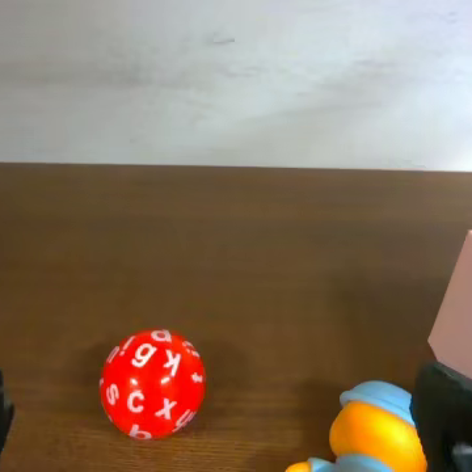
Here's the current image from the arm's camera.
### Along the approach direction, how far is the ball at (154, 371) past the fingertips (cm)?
Ignoring sideways offset, the ball at (154, 371) is ahead of the fingertips along the gripper's pointing direction by 11.1 cm.

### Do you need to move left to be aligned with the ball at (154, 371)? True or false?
true

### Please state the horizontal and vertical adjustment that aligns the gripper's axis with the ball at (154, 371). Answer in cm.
To line the gripper up with the ball at (154, 371) in its own frame, it should move 3.4 cm left and 10.1 cm down.

